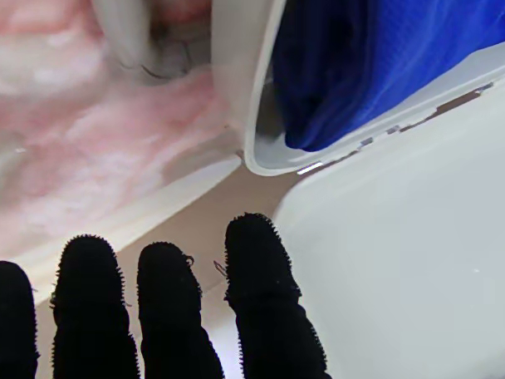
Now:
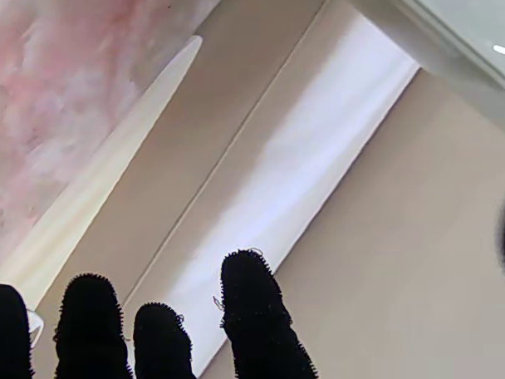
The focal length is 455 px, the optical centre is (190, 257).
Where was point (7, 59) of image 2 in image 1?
[54, 126]
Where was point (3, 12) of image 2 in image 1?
[71, 89]
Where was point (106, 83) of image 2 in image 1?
[136, 169]
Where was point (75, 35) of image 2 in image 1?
[129, 125]
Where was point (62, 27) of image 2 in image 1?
[120, 116]
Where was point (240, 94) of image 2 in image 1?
hidden
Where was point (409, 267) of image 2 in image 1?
out of view
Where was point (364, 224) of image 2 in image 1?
out of view
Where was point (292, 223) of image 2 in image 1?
out of view
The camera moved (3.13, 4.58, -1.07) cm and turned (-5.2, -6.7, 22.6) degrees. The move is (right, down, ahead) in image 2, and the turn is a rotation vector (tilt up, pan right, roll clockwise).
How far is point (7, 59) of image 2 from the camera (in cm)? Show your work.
In image 1: (54, 126)
Lens distortion: small
Without the rotation = (54, 126) rotated by (5.2, 6.7, -22.6) degrees = (59, 139)
Parallax in y = 139 - 59 = 80 px
Pixels from centre = 139 - 257 = -118 px
Depth = (focal length * move down - pixels from centre * move ahead) / parallax = (455 * 4.58 - (-118) * (-1.07)) / 80 = (2083.9 - 126.26) / 80 = 1957.64 / 80 = 24.5 cm
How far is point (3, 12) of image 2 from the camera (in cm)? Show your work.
In image 1: (71, 89)
Lens distortion: small
Without the rotation = (71, 89) rotated by (5.2, 6.7, -22.6) degrees = (59, 97)
Parallax in y = 97 - 12 = 85 px
Pixels from centre = 97 - 257 = -160 px
Depth = (focal length * move down - pixels from centre * move ahead) / parallax = (455 * 4.58 - (-160) * (-1.07)) / 85 = (2083.9 - 171.2) / 85 = 1912.7 / 85 = 22.5 cm
